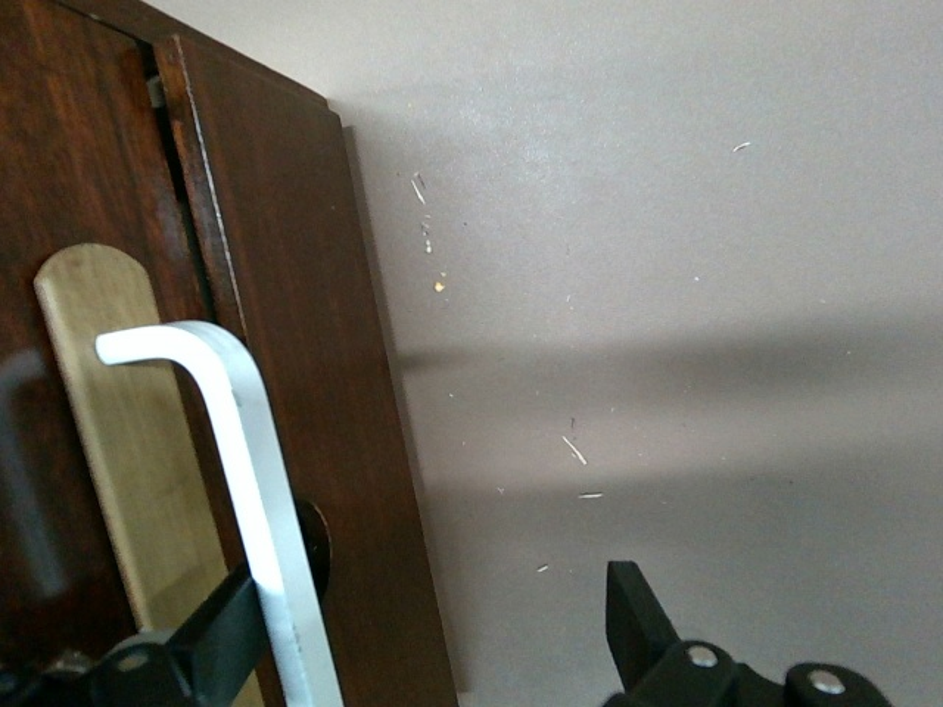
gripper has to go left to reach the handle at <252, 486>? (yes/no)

yes

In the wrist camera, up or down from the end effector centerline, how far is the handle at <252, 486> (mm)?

36 mm up

